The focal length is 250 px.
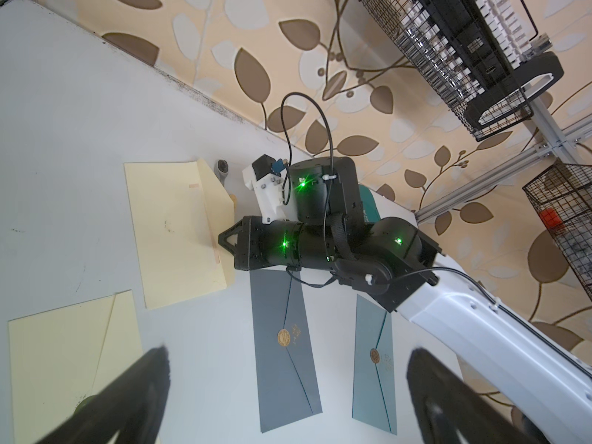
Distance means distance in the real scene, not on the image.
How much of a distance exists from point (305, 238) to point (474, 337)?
18.6cm

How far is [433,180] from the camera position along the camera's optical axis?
0.842m

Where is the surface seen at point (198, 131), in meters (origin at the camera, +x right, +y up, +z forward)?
(-0.204, 0.176, 0.510)

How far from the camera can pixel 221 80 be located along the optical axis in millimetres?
564

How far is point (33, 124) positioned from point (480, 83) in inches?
26.98

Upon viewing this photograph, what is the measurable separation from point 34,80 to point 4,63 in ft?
0.121

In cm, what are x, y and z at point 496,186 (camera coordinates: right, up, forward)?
(64.3, 10.7, 81.2)

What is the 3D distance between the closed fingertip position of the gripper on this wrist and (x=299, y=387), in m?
0.361

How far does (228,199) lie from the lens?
1.567 feet

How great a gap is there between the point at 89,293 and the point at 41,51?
1.297 feet

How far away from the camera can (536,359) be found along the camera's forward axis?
0.212 meters

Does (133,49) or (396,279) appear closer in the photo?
(396,279)

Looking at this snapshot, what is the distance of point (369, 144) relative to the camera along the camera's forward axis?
0.719 metres

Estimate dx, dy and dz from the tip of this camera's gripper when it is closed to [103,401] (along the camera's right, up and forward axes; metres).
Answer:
(-0.050, 0.004, -0.029)

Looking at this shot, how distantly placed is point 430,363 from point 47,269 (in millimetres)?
396

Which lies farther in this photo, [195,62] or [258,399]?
[195,62]

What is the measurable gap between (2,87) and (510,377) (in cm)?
69.0

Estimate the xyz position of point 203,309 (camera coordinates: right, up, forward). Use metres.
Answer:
(-0.138, -0.123, 0.365)

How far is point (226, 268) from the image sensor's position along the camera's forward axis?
41.3cm

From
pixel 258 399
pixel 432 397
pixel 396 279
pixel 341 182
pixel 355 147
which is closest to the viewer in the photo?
pixel 432 397

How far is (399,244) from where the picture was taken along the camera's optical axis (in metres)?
0.251

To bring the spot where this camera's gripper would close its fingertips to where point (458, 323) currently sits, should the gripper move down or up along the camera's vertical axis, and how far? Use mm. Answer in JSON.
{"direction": "down", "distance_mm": 36}

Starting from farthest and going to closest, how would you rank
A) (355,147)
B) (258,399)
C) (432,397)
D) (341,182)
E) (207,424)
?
(355,147), (258,399), (207,424), (341,182), (432,397)

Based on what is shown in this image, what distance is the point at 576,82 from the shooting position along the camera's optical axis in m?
0.584

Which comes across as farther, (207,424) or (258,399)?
(258,399)

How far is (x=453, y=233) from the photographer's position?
88.3cm

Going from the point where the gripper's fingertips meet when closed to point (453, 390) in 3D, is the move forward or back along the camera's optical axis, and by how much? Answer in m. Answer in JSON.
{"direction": "back", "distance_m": 0.023}
